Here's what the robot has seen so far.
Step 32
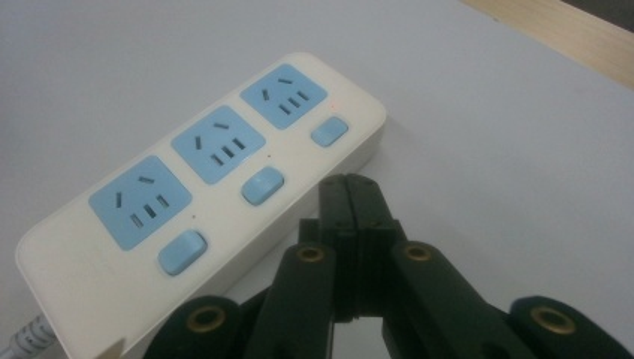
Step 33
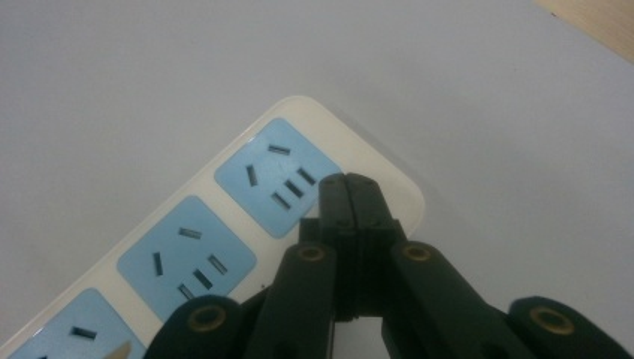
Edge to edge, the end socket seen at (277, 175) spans 34mm.
